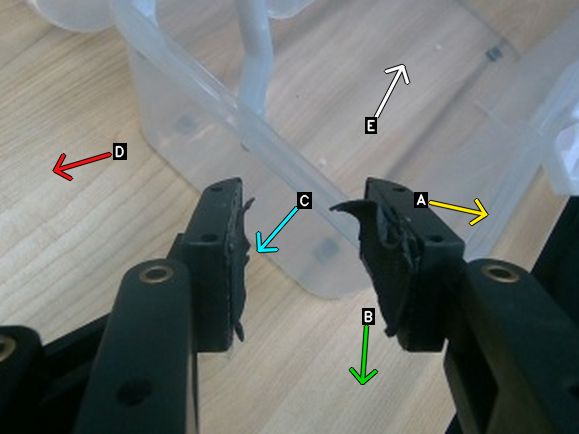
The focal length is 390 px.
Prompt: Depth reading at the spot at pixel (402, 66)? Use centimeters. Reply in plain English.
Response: Close to 31.5 centimeters.

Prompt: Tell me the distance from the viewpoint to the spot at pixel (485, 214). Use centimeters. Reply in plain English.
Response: Around 16.0 centimeters.

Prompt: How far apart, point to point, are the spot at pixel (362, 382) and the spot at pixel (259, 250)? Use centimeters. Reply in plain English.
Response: My estimate is 9.4 centimeters.

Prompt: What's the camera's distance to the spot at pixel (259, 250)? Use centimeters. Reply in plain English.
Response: Maybe 23.1 centimeters.

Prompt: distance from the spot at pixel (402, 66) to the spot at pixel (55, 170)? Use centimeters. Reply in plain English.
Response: Somewhere around 26.1 centimeters.

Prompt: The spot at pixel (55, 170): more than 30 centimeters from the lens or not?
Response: no

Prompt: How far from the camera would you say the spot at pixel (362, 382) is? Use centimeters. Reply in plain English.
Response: I'd estimate 22.1 centimeters.

